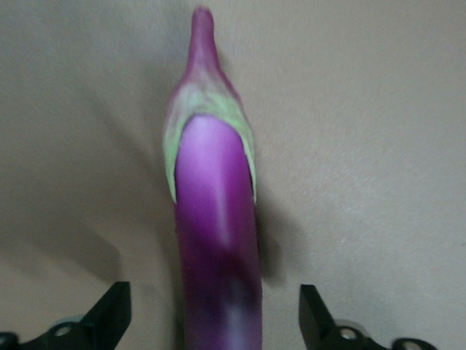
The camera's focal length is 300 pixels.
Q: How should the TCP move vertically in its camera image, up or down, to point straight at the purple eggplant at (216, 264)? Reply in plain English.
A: The answer is up.
